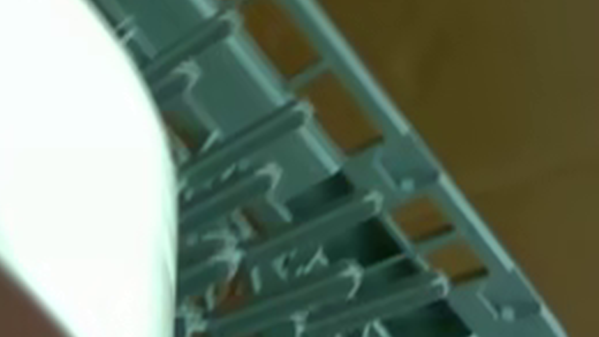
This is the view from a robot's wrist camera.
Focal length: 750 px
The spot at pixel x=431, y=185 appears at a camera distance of 40.4 centimeters.
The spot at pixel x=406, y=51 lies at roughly 50.2 centimeters from the camera.
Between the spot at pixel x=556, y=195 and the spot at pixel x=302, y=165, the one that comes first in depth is the spot at pixel x=302, y=165.
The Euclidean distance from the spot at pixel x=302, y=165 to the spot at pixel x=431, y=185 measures 6.6 centimeters.
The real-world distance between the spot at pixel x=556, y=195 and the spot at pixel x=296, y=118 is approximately 25.3 centimeters.
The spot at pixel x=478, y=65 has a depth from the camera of 49.5 centimeters.
